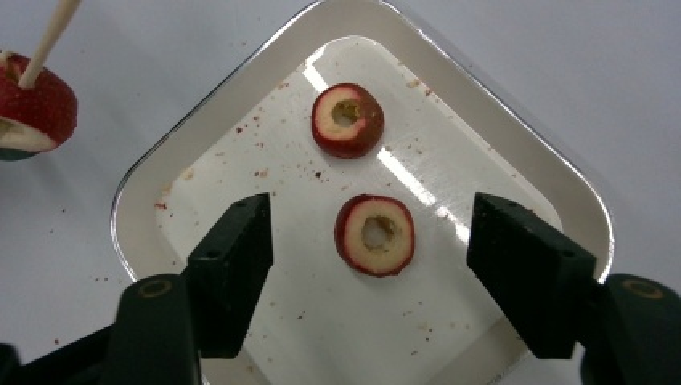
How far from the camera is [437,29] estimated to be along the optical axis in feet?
0.50

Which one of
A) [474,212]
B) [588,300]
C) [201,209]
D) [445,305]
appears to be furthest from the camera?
[201,209]

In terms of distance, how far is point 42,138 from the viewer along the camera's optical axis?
0.11 meters

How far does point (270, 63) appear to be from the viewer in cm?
15.1

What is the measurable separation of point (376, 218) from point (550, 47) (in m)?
0.10

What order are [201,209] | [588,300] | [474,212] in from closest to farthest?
1. [588,300]
2. [474,212]
3. [201,209]

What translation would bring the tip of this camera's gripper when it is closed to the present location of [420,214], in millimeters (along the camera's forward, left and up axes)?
(27, -23, -2)

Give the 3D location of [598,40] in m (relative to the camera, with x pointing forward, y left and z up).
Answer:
(0.141, -0.105, 0.062)

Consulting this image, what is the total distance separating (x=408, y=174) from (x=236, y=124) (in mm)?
80

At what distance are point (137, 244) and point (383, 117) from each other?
0.381ft

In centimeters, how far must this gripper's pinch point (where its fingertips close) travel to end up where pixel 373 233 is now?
1.6

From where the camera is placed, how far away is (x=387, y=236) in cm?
12.5

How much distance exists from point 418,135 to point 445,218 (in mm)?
36

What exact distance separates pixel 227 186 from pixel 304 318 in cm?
6.6

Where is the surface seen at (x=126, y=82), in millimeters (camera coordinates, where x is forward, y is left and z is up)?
(177, 109, 56)

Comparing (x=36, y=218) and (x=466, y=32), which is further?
(x=36, y=218)

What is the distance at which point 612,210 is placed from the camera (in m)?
0.13

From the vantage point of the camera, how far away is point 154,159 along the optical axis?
0.487ft

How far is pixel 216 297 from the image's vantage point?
0.218 feet

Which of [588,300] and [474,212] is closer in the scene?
[588,300]

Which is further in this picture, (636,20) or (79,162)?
(79,162)

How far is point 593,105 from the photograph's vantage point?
0.14 metres

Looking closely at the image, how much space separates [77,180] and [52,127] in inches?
3.16

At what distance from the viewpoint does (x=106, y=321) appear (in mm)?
159

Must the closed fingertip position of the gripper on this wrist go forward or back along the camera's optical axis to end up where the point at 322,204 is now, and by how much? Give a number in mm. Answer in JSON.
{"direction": "forward", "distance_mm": 35}

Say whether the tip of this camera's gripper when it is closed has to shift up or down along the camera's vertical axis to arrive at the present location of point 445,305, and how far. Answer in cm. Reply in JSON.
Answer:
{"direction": "down", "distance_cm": 3.7}

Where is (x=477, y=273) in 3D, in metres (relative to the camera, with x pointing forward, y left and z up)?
(0.095, -0.038, -0.022)
